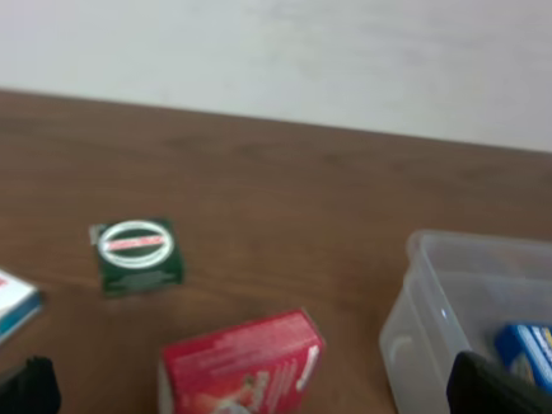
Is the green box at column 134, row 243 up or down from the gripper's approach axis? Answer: down
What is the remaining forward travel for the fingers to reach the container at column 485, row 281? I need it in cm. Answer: 18.4 centimeters
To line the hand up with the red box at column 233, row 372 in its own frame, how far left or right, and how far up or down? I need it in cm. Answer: left: 0.5 centimeters, down: 8.3 centimeters
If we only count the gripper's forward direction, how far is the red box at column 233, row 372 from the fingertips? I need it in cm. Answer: 8.3 centimeters
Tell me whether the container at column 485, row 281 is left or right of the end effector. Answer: right
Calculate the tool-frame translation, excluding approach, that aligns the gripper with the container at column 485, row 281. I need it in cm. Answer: right: 17.8 centimeters, down: 9.5 centimeters
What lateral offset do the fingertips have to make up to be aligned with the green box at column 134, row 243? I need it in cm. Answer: left: 8.8 centimeters
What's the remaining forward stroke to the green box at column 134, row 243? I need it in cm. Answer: 22.2 centimeters
